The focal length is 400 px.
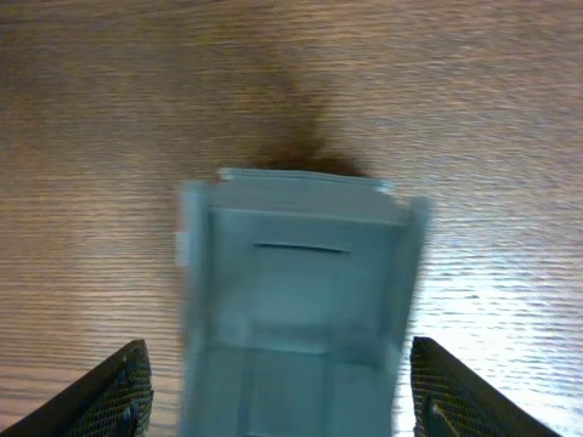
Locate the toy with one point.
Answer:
(298, 305)

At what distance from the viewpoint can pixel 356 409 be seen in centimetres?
8.5

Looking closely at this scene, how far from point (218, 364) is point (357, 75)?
96 millimetres

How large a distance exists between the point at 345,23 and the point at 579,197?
0.098 metres

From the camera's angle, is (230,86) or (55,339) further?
(55,339)

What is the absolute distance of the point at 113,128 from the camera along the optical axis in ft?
0.440

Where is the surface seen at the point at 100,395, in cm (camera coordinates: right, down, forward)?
(-3.4, 3.1, 6.7)

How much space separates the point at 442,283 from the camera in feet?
0.487

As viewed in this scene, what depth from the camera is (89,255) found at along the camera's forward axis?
0.149 meters

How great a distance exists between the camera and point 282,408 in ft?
0.272

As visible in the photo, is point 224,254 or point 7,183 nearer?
point 224,254

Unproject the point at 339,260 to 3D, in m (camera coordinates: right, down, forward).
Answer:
(0.010, 0.009, 0.082)

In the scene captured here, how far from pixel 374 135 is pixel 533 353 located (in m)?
0.106

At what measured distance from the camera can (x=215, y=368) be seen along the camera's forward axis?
85 mm

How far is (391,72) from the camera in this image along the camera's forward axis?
0.418ft

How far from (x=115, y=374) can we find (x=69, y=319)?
0.336 ft

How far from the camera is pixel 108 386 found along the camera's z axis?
7.1 centimetres
